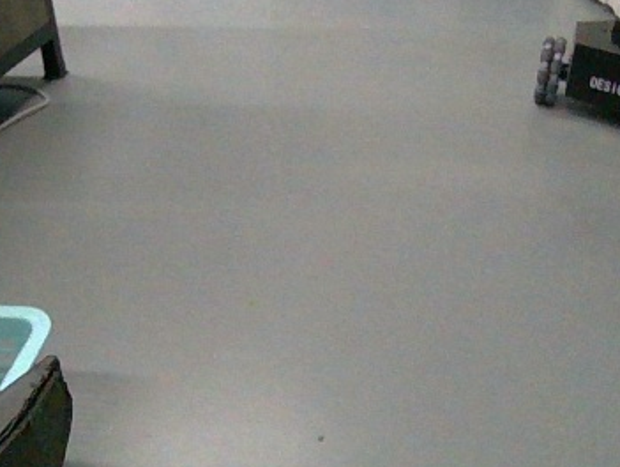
What's the depth to point <573, 80>, in cm? No need to be exact. Answer in a sentence. -> The distance from the camera to point <573, 80> is 150 centimeters.
Let me check the distance from point <573, 80> to point <135, 466>. (in cm) No need to be exact. Answer in a sentence. -> Between point <573, 80> and point <135, 466>, the distance is 119 centimeters.
Let me know how far beyond point <39, 450> point <135, 466> sits along the viewing direction. (in cm) No need to be exact. Answer in a sentence. -> The distance from the camera to point <135, 466> exceeds that to point <39, 450> by 68 centimeters.
Is the distance from the camera to point <20, 404> greater than the distance to point <262, 421>? -> no
